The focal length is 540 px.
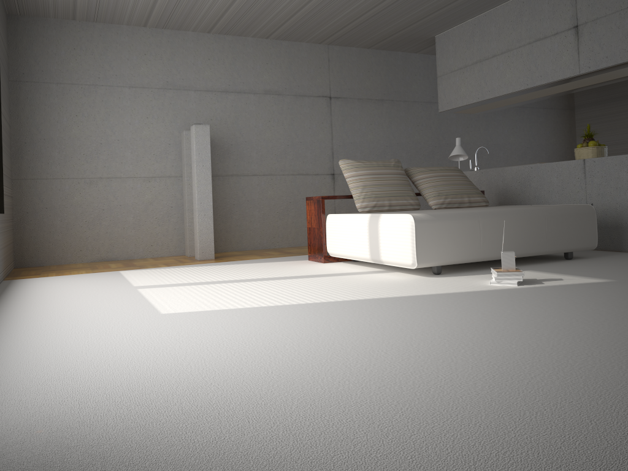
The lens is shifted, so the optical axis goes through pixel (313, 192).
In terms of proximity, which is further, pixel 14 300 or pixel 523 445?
pixel 14 300

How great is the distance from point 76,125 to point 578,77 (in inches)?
243

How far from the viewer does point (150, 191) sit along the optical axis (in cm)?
735

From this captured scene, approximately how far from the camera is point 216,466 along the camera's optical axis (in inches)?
52.3

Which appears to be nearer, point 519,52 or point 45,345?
point 45,345

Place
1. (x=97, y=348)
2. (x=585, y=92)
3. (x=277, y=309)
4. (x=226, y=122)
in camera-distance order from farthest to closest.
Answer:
(x=585, y=92)
(x=226, y=122)
(x=277, y=309)
(x=97, y=348)

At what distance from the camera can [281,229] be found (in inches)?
320

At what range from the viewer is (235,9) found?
22.6 feet

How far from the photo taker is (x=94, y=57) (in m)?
7.12

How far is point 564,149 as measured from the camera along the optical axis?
35.2 feet

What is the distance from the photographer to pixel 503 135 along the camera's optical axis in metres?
10.1

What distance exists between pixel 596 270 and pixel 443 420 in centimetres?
343

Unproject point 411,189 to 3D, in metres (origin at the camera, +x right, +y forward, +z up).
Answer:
(1.08, 5.98, 0.03)

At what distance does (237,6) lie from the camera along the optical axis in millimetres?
6780

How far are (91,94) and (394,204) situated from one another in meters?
4.23

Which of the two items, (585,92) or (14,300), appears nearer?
(14,300)

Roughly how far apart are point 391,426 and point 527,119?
982 cm

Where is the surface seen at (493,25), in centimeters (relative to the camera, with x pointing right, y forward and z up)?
(240, 724, 223)

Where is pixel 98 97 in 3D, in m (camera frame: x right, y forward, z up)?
(-2.83, 7.12, 1.25)

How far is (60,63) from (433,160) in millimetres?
5938

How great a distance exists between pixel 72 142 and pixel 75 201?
0.76 metres

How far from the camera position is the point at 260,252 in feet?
24.2

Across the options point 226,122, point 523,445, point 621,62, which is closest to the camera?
point 523,445
